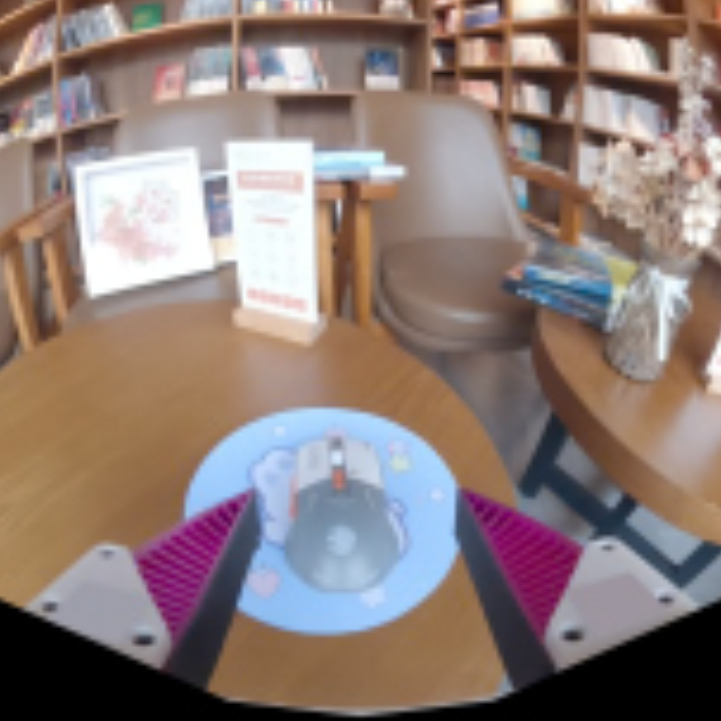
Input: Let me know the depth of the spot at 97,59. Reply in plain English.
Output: Somewhere near 1.27 metres.
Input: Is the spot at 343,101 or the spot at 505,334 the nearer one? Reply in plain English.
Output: The spot at 505,334 is closer to the camera.
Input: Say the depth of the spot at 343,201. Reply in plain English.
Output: About 0.78 metres.
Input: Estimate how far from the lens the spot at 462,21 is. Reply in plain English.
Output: The spot at 462,21 sits about 2.54 metres away.
